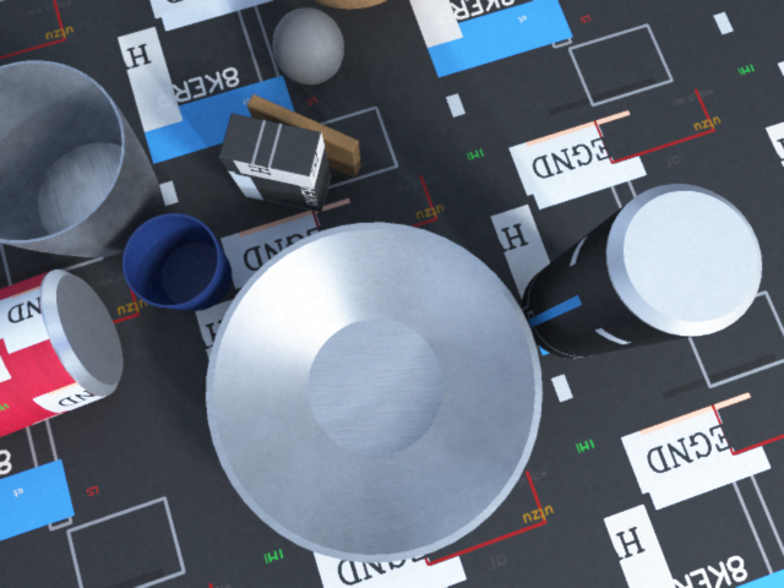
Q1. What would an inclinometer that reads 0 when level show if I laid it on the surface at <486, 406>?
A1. 44 degrees.

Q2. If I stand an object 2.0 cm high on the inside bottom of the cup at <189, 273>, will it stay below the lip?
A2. Yes.

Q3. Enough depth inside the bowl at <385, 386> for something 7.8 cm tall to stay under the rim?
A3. No.

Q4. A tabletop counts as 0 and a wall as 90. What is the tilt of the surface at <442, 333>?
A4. 43 degrees.

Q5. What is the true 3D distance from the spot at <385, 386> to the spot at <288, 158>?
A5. 12.9 cm.

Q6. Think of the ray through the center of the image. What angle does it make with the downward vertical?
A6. 10 degrees.

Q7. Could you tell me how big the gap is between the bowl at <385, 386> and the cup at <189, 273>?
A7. 1.3 cm.

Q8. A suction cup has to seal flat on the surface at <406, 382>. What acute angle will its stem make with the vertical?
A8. 0 degrees.

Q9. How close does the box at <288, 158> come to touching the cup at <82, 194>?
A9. 3.9 cm.

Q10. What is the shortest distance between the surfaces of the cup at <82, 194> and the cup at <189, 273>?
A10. 0.7 cm.

